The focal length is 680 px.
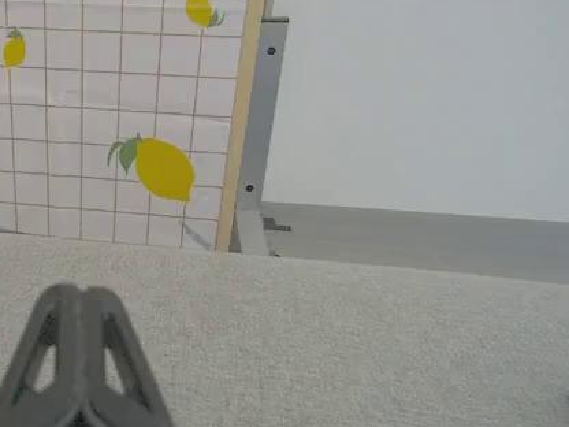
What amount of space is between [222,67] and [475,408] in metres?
0.621

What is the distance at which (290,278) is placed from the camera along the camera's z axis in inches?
16.79

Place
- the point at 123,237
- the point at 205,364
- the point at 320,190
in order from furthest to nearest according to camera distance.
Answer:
1. the point at 320,190
2. the point at 123,237
3. the point at 205,364

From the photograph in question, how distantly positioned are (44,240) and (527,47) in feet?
2.779

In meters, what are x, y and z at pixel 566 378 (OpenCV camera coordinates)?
(0.130, 0.080, 0.378)

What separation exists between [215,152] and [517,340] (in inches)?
22.85

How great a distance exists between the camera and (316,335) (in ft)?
1.215

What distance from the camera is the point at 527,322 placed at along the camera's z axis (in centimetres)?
42.5

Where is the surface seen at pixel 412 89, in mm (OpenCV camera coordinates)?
(173, -176, 1092)

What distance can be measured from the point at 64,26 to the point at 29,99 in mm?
109

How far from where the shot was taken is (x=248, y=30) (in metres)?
0.861

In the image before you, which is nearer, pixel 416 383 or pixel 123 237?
pixel 416 383

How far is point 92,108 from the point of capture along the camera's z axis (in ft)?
2.889

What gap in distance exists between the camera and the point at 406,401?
0.335 meters

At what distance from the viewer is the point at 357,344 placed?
1.215 ft

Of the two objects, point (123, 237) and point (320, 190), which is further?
point (320, 190)

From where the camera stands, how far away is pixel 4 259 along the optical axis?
0.383 metres

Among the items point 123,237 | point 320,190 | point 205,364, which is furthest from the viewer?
point 320,190

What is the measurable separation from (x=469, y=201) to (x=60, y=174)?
2.088ft

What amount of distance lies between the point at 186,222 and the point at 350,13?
0.369 metres

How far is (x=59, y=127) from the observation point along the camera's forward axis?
0.889m

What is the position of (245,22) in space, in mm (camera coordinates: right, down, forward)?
(-47, -230, 856)
